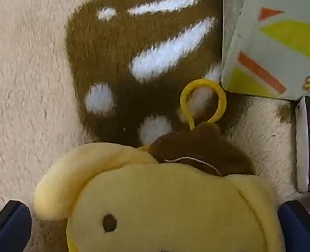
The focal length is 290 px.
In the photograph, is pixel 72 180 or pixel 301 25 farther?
pixel 72 180

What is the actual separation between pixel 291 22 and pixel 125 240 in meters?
0.090

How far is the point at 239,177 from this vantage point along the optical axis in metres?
0.104

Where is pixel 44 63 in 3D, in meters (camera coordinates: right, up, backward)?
(-0.064, 0.036, -0.157)

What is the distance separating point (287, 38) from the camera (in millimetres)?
88

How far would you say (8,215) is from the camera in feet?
0.302

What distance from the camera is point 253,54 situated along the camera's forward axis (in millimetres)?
104

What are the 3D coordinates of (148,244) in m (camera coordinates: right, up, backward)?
(-0.002, -0.040, -0.093)

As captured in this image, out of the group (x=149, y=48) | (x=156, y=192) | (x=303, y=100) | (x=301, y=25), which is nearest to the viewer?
(x=301, y=25)

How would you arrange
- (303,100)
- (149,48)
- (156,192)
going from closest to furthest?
(156,192), (303,100), (149,48)

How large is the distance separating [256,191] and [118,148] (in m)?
0.057

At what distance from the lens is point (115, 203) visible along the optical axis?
10.1cm

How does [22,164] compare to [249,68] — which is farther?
[22,164]

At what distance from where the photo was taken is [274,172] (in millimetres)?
135

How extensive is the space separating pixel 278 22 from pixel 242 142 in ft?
0.241

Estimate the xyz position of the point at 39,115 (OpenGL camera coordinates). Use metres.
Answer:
(-0.062, 0.005, -0.149)

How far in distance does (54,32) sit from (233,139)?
0.119 m

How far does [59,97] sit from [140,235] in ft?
0.295

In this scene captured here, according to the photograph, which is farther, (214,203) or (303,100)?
(303,100)

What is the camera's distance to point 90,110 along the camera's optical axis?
14.6cm

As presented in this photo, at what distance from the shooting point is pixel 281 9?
0.244 ft

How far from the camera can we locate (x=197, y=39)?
6.06 inches
